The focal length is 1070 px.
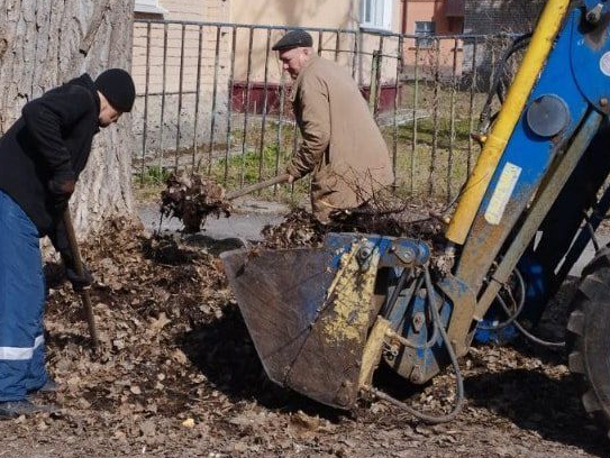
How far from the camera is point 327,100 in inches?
247

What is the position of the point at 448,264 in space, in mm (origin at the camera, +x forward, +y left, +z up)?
(4811, -637, -157)

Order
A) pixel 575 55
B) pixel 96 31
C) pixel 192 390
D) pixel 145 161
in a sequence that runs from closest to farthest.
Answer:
1. pixel 575 55
2. pixel 192 390
3. pixel 96 31
4. pixel 145 161

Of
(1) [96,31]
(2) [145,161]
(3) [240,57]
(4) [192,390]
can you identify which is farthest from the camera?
(3) [240,57]

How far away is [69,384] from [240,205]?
4.63m

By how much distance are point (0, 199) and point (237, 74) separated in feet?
42.1

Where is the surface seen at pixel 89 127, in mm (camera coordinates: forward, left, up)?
(5016, 1021, 482)

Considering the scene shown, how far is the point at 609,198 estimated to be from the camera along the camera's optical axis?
17.4ft

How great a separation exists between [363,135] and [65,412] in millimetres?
2417

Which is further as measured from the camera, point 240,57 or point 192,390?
point 240,57

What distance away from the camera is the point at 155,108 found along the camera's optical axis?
13688mm

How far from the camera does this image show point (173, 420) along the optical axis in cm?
502

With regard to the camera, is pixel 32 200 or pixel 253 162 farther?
pixel 253 162

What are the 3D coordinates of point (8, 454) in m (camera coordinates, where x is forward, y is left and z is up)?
(4.60, 1.29, -0.98)

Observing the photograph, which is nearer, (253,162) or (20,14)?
(20,14)

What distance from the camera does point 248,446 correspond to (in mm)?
4723

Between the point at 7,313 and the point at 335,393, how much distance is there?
1590mm

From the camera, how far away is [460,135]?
14.7 meters

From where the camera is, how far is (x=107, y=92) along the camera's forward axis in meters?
5.03

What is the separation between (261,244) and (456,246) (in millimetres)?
1304

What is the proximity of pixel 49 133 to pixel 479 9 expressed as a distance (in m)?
41.6

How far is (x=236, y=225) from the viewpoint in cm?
908

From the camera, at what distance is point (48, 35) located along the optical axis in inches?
251
